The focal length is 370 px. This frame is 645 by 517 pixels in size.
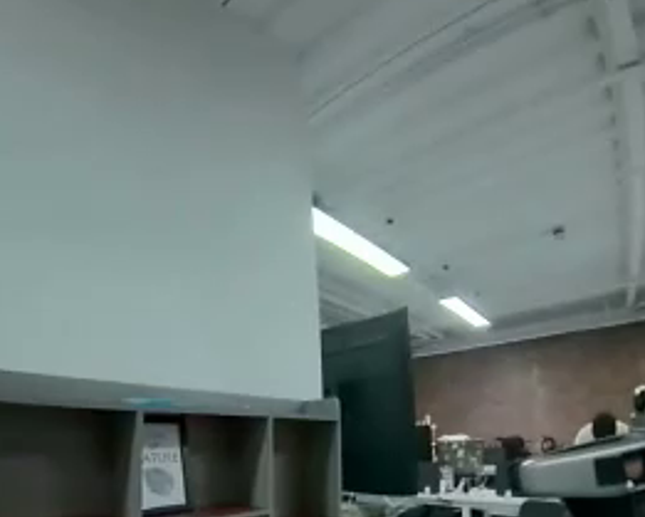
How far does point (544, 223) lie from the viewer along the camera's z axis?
10.816ft

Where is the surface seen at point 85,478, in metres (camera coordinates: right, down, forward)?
(-0.434, 0.382, 0.508)

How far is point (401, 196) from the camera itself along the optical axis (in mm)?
2997

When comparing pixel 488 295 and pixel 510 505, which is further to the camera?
pixel 488 295

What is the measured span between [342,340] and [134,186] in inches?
41.20

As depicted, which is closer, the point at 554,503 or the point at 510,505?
the point at 554,503

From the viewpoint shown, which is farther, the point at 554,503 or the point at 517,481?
the point at 554,503

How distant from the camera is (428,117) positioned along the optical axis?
2305mm

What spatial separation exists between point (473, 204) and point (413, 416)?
7.187 ft

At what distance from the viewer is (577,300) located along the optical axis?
4.933 metres

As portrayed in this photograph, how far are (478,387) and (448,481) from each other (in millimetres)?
3017

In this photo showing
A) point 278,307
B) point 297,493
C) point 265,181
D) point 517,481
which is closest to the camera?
point 517,481

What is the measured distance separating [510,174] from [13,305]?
298.0 cm

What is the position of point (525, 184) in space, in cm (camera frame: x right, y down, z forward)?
(148.8, -60.4, 283.4)

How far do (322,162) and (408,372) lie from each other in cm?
164.0

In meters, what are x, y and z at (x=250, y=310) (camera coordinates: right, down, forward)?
(-0.192, 0.136, 1.004)

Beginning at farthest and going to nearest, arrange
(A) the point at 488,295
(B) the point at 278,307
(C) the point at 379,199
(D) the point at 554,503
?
(A) the point at 488,295 → (C) the point at 379,199 → (D) the point at 554,503 → (B) the point at 278,307

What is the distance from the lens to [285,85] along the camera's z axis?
163.4 centimetres

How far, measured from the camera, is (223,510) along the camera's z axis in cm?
62.7

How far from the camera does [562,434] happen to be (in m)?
4.570

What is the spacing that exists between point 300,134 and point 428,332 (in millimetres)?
4712

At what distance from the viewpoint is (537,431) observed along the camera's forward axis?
4.712 meters

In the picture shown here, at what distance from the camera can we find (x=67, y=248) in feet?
2.215
